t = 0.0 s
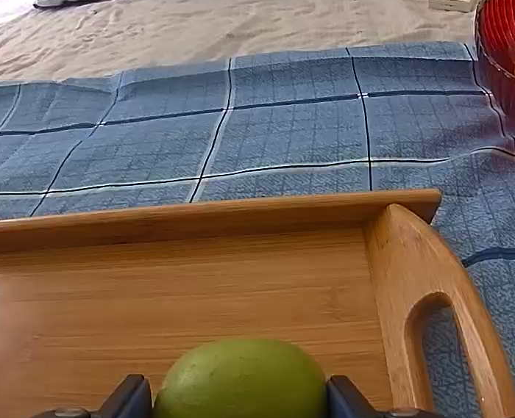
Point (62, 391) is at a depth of 22.3 cm.
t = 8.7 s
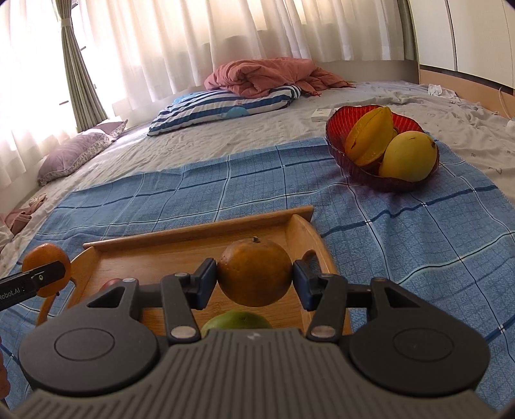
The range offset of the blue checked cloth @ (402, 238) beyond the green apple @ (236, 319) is 9.9 cm.
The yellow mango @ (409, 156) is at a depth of 29.9 cm.
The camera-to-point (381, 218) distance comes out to 28.5 cm.
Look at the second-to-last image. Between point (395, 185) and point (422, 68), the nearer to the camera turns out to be point (395, 185).
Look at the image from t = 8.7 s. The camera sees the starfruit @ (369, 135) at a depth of 36.6 cm.
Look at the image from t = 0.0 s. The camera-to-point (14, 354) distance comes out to 24.4 cm.
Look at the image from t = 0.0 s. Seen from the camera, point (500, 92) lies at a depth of 35.3 cm.
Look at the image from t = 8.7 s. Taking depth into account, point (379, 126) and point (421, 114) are 47.3 cm apart.
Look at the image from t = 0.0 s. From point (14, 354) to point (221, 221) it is 12.9 cm.
